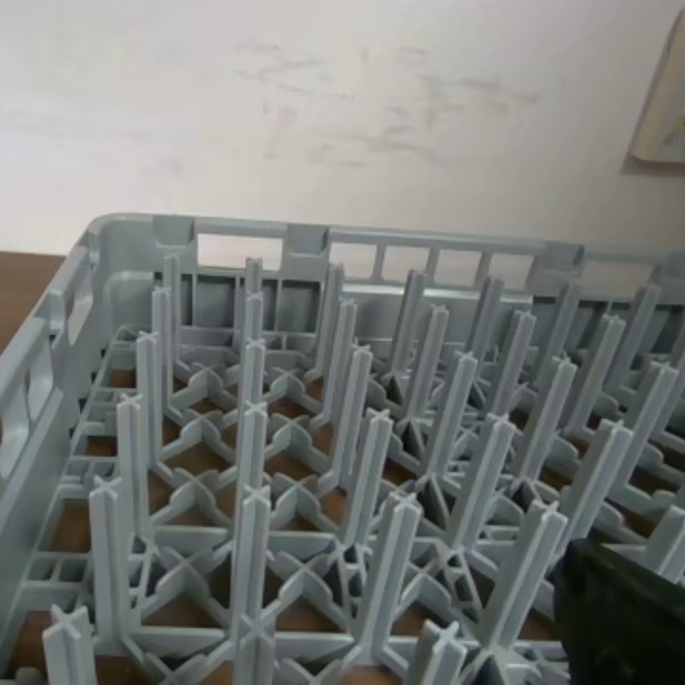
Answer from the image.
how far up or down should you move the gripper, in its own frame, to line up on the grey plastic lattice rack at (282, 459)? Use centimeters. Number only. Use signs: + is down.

14.3

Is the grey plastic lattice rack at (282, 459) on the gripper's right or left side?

right

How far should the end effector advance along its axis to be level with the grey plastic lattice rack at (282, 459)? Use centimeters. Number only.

22.9

